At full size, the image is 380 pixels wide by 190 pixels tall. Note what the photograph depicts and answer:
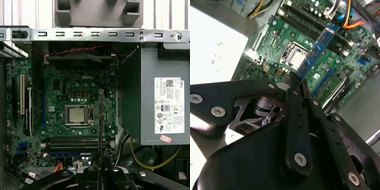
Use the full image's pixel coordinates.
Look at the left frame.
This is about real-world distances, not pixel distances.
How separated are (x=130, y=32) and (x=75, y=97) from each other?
7.66 inches

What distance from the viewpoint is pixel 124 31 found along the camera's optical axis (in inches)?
7.91

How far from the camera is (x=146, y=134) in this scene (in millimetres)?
218

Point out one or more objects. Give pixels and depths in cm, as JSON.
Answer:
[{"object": "blue stick", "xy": [69, 154], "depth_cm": 33.0}, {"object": "socket", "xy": [76, 114], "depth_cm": 34.7}]

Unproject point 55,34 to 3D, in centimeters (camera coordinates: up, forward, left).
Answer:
(7.5, 19.5, 5.0)

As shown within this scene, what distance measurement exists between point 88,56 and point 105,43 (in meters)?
0.028

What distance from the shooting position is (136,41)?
0.204 m

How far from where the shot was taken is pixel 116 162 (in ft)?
1.150

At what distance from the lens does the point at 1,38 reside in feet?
0.626

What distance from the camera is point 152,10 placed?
14.85 inches

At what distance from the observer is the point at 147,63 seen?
8.58 inches

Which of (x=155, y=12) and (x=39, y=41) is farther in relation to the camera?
(x=155, y=12)

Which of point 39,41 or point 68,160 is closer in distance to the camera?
point 39,41

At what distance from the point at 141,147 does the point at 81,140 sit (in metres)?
0.145

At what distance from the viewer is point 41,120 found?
329mm

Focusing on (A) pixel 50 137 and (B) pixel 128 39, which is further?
(A) pixel 50 137

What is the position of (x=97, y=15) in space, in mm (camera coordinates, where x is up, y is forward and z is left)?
(184, 365, -6)

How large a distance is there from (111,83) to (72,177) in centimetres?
27.2
